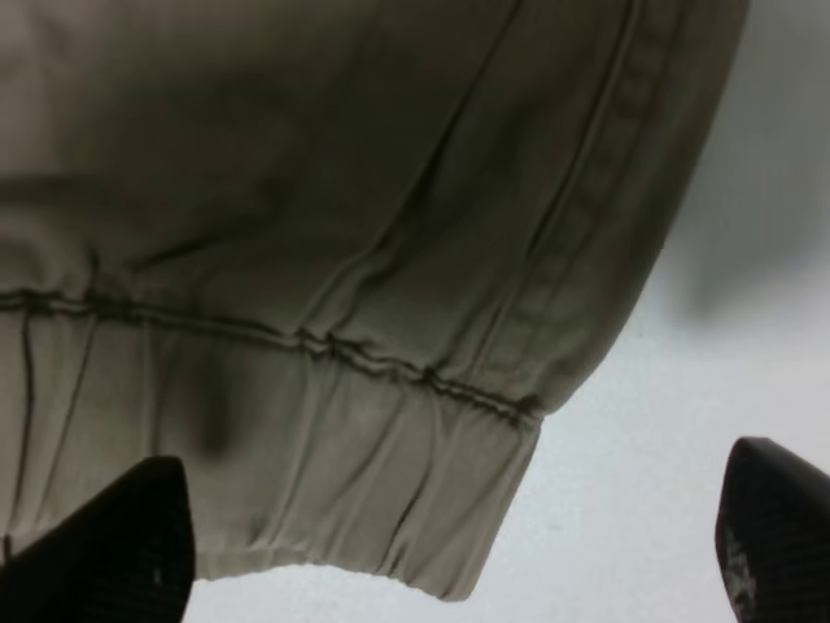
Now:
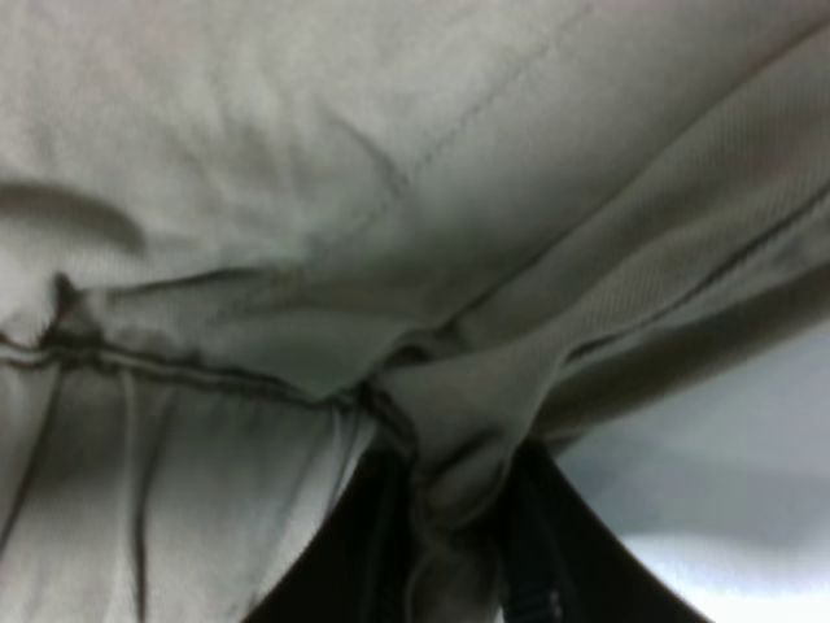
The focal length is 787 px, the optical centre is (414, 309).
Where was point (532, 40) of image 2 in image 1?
out of view
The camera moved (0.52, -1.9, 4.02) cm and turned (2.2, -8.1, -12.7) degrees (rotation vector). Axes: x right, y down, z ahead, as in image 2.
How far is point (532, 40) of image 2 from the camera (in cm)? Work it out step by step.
Match in image 1: out of view, so can't triangulate
Depth ≈ 9.5 cm
